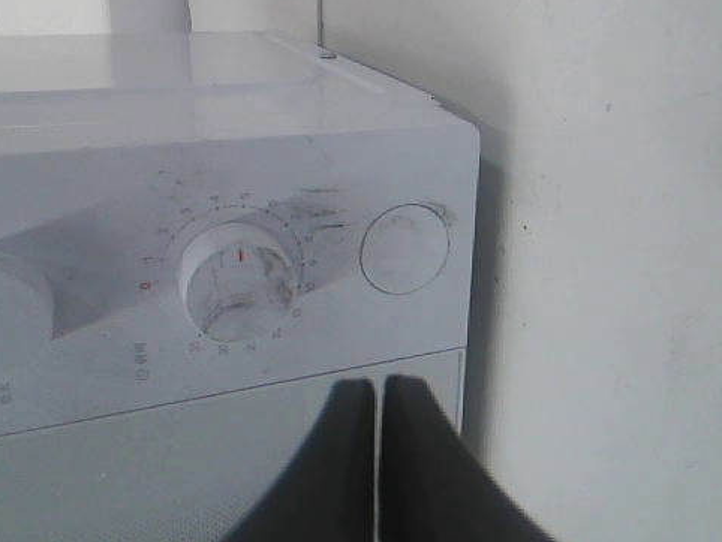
Q1. Which is nearer to the camera, would you say: pixel 718,473 or pixel 119,214?
A1. pixel 718,473

Q2. Which is farther away in this picture, pixel 540,175 or pixel 358,425?
A2. pixel 540,175

Q3. Give the depth of pixel 635,12 relative to the camera.
A3. 207 mm

Q4. distance pixel 635,12 and pixel 86,523
A4. 248 mm

Q5. I'd like the distance from the camera to pixel 86,523.
A5. 275 mm

Q6. camera to pixel 213,9 distance pls
A6. 855 mm

Q7. What is the true 3D distance from pixel 358,425 to pixel 213,9?
A7. 839 mm

Q8. Judging from the image, how far is pixel 119,214 from pixel 718,473?
A8. 187 mm

